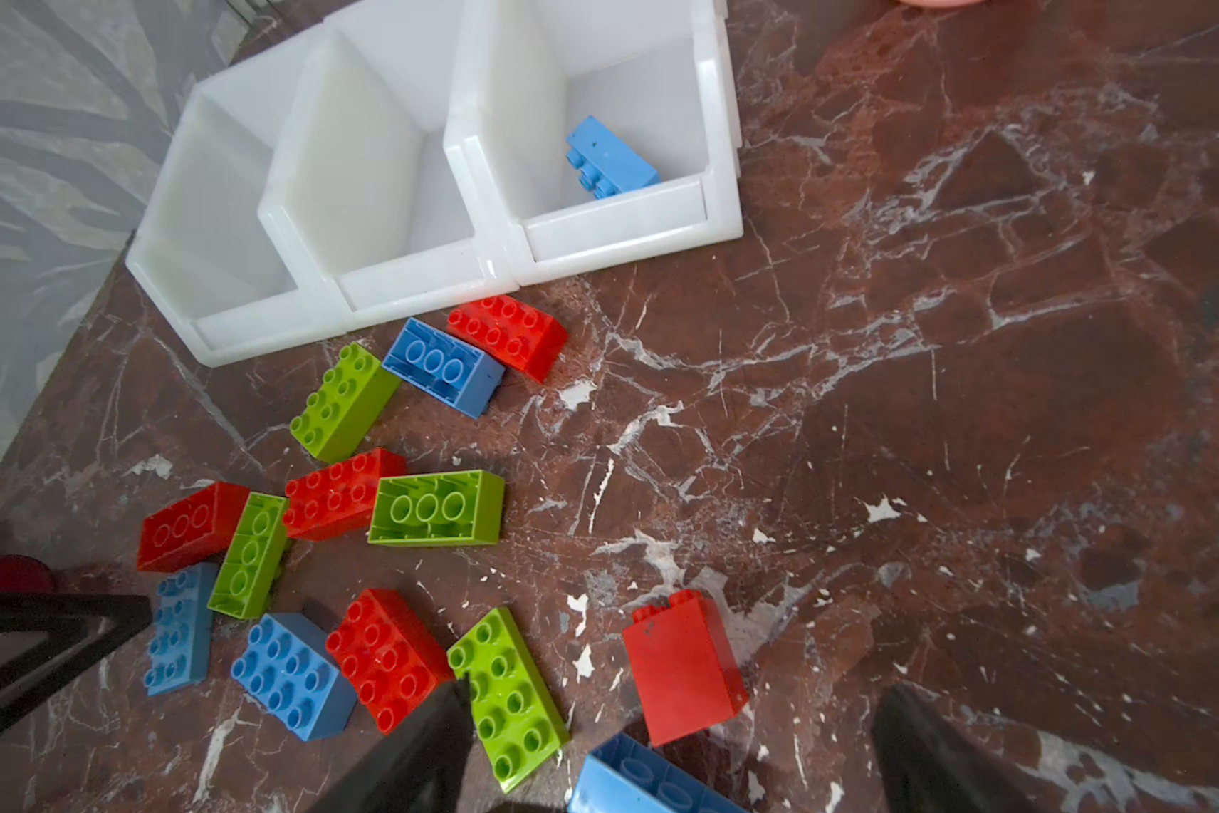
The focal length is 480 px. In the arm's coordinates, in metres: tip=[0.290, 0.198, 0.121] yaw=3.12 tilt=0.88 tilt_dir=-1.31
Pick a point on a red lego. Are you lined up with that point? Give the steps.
Red lego: at (686, 672)
Going straight down, the gripper lands at: (745, 666)
Offset right in the picture ≈ -0.018 m
Offset up in the picture ≈ -0.001 m
Picture right, in the arm's axes = (cos(yaw), sin(yaw)) = (cos(3.12), sin(3.12)) = (-1.000, 0.022)
Picture up, in the arm's axes = (-sin(yaw), cos(yaw)) = (-0.022, -1.000)
Move = offset right × picture right + offset up × picture up = -0.018 × (-1.000, 0.022) + (-0.001) × (-0.022, -1.000) = (0.018, 0.001) m
Target = tip + move = (0.290, 0.198) + (0.018, 0.001) = (0.308, 0.199) m
Distance to move = √(0.018² + 0.001²) = 0.018 m
Lined up (within 0.02 m)? 0.018 < 0.02, so yes
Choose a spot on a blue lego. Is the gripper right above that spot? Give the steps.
Blue lego: at (614, 170)
Going straight down, the gripper lands at: (745, 666)
Offset right in the picture ≈ -0.048 m
Offset up in the picture ≈ 0.219 m
Picture right, in the arm's axes = (cos(yaw), sin(yaw)) = (cos(3.12), sin(3.12)) = (-1.000, 0.022)
Picture up, in the arm's axes = (-sin(yaw), cos(yaw)) = (-0.022, -1.000)
Move = offset right × picture right + offset up × picture up = -0.048 × (-1.000, 0.022) + 0.219 × (-0.022, -1.000) = (0.043, -0.220) m
Target = tip + move = (0.290, 0.198) + (0.043, -0.220) = (0.333, -0.022) m
Distance to move = √(0.043² + (-0.220)²) = 0.224 m
Lined up (within 0.02 m)? 0.224 ≥ 0.02, so no
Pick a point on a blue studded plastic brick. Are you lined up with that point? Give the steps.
Blue studded plastic brick: at (287, 669)
Going straight down, the gripper lands at: (745, 666)
Offset right in the picture ≈ -0.223 m
Offset up in the picture ≈ -0.004 m
Picture right, in the arm's axes = (cos(yaw), sin(yaw)) = (cos(3.12), sin(3.12)) = (-1.000, 0.022)
Picture up, in the arm's axes = (-sin(yaw), cos(yaw)) = (-0.022, -1.000)
Move = offset right × picture right + offset up × picture up = -0.223 × (-1.000, 0.022) + (-0.004) × (-0.022, -1.000) = (0.223, -0.001) m
Target = tip + move = (0.290, 0.198) + (0.223, -0.001) = (0.513, 0.197) m
Distance to move = √(0.223² + (-0.001)²) = 0.223 m
Lined up (within 0.02 m)? 0.223 ≥ 0.02, so no
